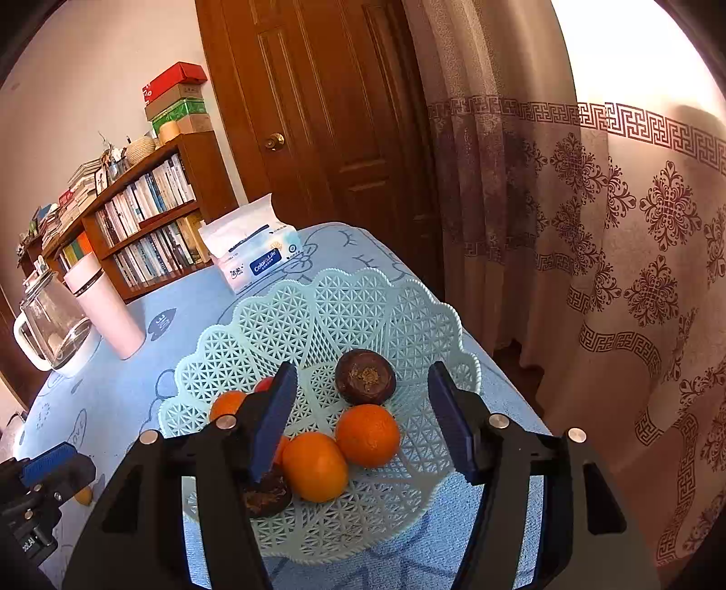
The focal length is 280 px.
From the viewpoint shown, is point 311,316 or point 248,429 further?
point 311,316

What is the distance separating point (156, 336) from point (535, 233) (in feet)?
2.838

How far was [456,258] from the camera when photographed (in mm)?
882

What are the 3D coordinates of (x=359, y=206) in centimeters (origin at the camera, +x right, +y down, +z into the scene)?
(-0.3, -36.8, 109.5)

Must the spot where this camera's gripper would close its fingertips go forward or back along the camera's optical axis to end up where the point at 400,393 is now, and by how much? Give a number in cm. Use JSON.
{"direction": "forward", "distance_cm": 5.7}

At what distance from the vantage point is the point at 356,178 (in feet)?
3.388

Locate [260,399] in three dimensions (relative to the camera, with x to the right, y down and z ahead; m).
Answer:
(-0.035, 0.036, 0.089)

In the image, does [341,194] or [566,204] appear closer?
[566,204]

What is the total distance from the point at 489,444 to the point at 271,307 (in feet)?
0.700

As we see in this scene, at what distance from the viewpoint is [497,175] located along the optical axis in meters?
0.575

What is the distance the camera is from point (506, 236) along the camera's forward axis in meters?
0.662

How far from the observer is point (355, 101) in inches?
33.91

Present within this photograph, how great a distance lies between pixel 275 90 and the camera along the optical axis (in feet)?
2.706

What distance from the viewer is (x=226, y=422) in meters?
0.073

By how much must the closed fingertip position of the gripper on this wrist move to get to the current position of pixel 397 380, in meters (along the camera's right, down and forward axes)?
(0.026, 0.023, 0.064)

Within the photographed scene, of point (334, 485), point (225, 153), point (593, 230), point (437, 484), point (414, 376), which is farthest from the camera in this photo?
point (225, 153)

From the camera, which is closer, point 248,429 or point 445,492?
point 248,429

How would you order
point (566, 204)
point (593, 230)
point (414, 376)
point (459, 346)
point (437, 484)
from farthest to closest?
point (566, 204) → point (593, 230) → point (414, 376) → point (459, 346) → point (437, 484)

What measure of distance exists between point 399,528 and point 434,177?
1.129m

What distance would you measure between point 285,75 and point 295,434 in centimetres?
115.0

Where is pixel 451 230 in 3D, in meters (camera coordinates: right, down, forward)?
(0.298, -0.219, 0.861)

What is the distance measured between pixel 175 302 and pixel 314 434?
391 millimetres

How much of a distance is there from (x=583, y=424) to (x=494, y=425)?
708 mm

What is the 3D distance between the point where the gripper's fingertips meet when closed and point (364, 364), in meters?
0.056

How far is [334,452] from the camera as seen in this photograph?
13.7cm

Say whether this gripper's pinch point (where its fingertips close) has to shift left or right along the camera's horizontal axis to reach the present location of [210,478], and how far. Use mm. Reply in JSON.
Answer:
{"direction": "left", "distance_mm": 38}

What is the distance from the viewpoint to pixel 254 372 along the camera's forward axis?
0.224m
